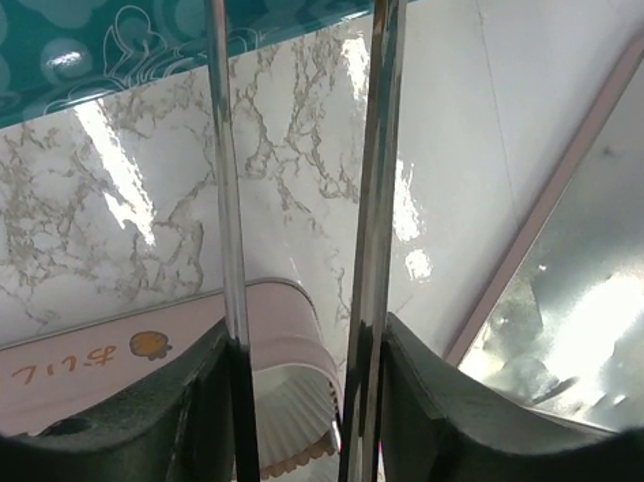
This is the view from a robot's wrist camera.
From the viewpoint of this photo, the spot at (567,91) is 0.212m away.
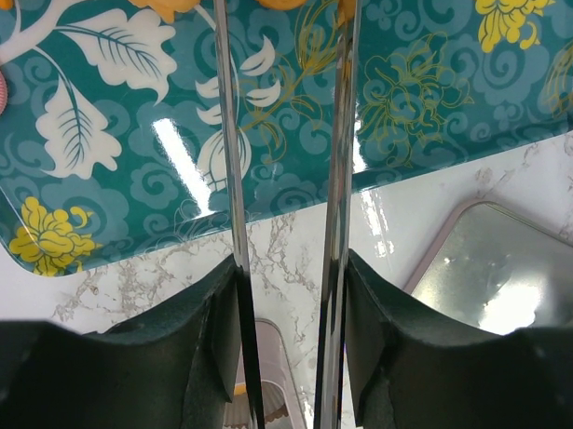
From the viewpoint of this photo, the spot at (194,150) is 0.221m away.
